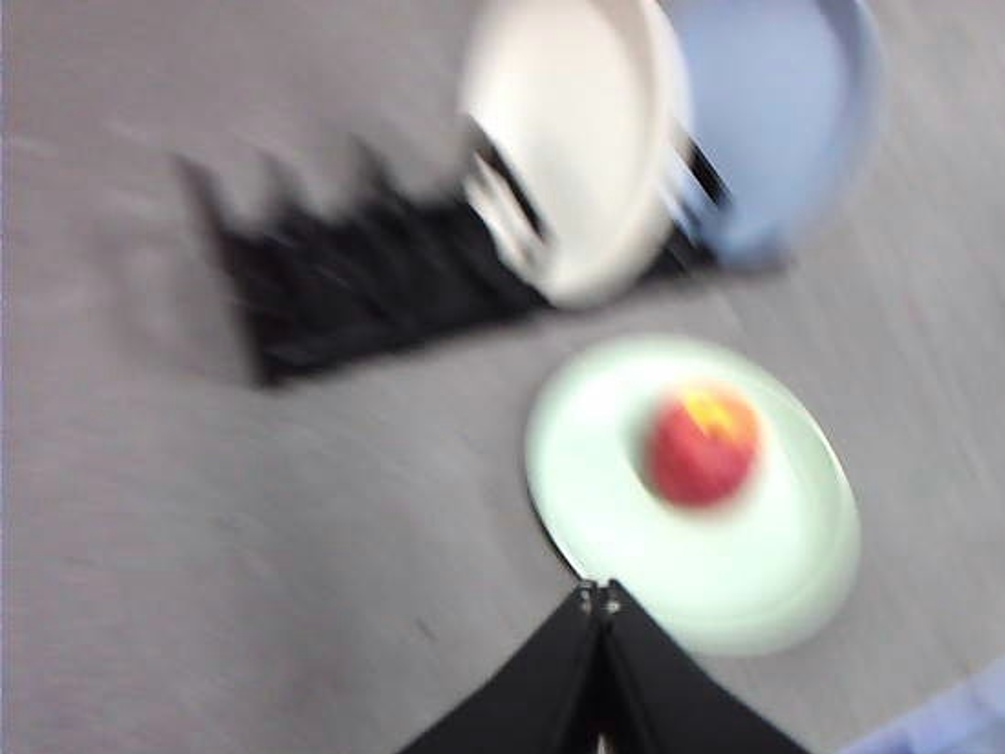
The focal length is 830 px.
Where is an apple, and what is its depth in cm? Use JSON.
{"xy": [702, 443], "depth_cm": 48.8}
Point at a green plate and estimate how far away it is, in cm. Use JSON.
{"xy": [745, 575], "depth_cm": 50.2}
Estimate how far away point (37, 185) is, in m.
0.575
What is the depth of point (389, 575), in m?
0.468
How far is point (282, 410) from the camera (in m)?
0.512
